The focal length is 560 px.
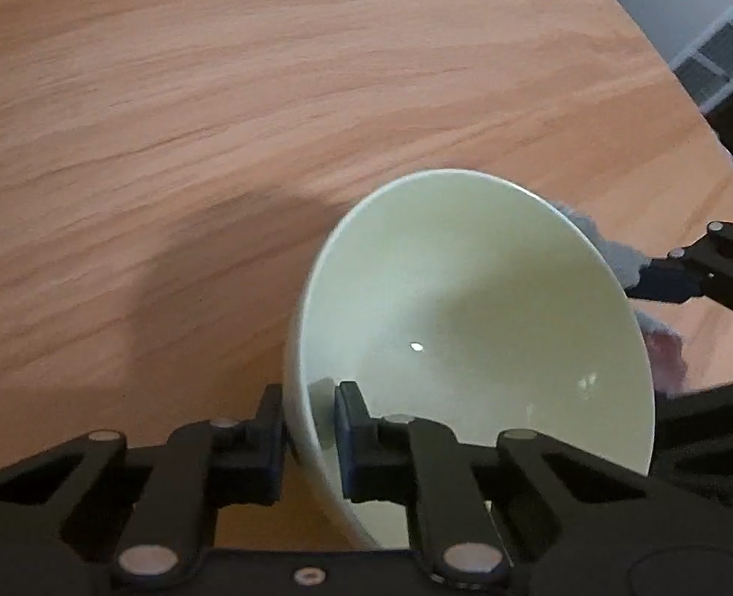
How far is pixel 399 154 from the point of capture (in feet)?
0.79

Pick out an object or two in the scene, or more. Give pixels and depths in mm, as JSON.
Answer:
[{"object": "pale green bowl", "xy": [469, 318], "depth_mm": 195}, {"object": "wooden table", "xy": [90, 87], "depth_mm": 186}]

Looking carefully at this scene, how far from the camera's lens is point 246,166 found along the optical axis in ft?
0.67

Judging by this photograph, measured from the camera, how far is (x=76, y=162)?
174 millimetres

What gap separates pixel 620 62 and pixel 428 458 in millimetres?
424

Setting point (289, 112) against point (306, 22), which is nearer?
point (289, 112)

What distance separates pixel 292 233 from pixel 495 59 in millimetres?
188

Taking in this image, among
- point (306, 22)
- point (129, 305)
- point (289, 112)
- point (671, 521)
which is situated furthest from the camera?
point (306, 22)

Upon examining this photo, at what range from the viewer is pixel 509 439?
9.8 cm

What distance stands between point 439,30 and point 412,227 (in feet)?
0.60

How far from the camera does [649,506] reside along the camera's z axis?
0.07 meters

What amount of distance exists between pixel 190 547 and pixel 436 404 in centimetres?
13.7

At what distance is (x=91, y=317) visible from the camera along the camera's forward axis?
0.16 meters

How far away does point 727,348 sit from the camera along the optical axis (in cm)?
31.8

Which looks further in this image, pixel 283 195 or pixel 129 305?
pixel 283 195

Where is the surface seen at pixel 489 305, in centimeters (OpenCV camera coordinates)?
(4.3, 0.3, 19.5)

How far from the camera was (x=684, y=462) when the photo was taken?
6.11 inches

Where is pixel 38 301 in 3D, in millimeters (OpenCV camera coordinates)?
(-102, 2, 154)
